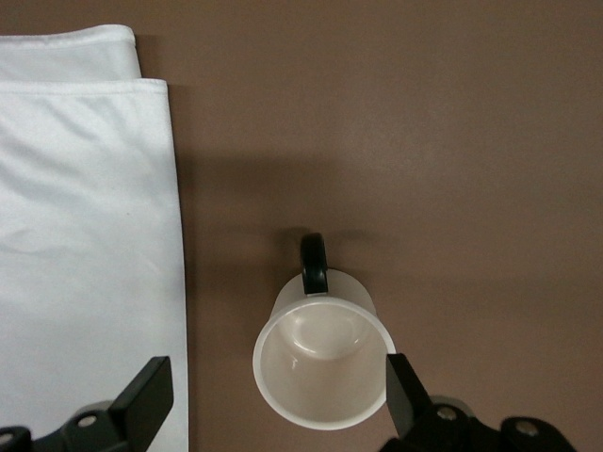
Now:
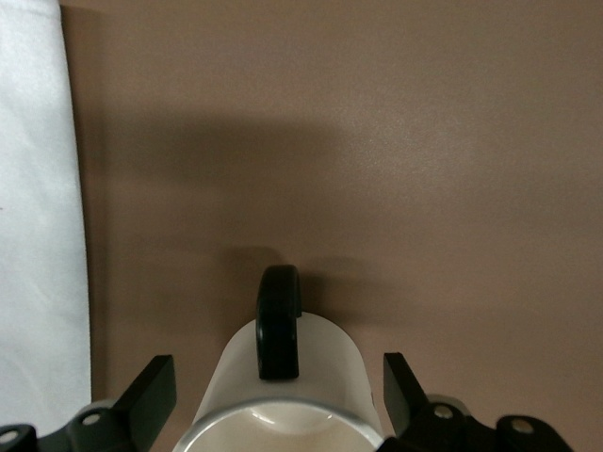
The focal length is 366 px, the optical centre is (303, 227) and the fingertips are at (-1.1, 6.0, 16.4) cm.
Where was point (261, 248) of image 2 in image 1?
[297, 227]
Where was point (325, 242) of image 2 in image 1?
[340, 221]
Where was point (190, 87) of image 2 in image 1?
[245, 132]
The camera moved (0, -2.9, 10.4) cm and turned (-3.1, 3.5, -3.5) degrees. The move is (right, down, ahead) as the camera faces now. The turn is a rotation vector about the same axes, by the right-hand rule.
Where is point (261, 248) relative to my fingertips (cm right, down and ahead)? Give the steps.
Match in image 1: (297, 227)
Lens distortion: small
Without the rotation = (297, 227) rotated by (3.1, -3.5, 3.5) degrees = (275, 206)
Disparity in y = 206 − 248 = -42 px
Pixels from centre = 206 − 227 = -21 px
Depth = (focal length × move down − pixels from centre × move ahead) / disparity = (366 × (-2.9) − (-21) × 10.4) / (-42) = (-1061.4 − (-218.4)) / (-42) = -843 / (-42) = 20.1 cm
Right of the camera = (x − centre x) × depth / focal length = (261 − 303) × 20.1 / 366 = -2.3 cm
Down from the camera = (y − centre y) × depth / focal length = (248 − 227) × 20.1 / 366 = 1.2 cm
Offset = (right, down, depth) − fingertips = (-2.3, 1.2, 20.1) − (-1.1, 6.0, 16.4) = (-1.2, -4.8, 3.7) cm
Would the fingertips close on that exact spot? no
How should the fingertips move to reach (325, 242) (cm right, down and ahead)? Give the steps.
Match in image 1: (340, 221)
Lens distortion: small
Without the rotation = (340, 221) rotated by (3.1, -3.5, 3.5) degrees = (318, 203)
Disparity in y = 203 − 242 = -39 px
Pixels from centre = 203 − 227 = -24 px
Depth = (focal length × move down − pixels from centre × move ahead) / disparity = (366 × (-2.9) − (-24) × 10.4) / (-39) = (-1061.4 − (-249.6)) / (-39) = -811.8 / (-39) = 20.8 cm
Right of the camera = (x − centre x) × depth / focal length = (325 − 303) × 20.8 / 366 = 1.3 cm
Down from the camera = (y − centre y) × depth / focal length = (242 − 227) × 20.8 / 366 = 0.9 cm
Offset = (right, down, depth) − fingertips = (1.3, 0.9, 20.8) − (-1.1, 6.0, 16.4) = (2.4, -5.1, 4.4) cm
Would the fingertips close on that exact spot? no
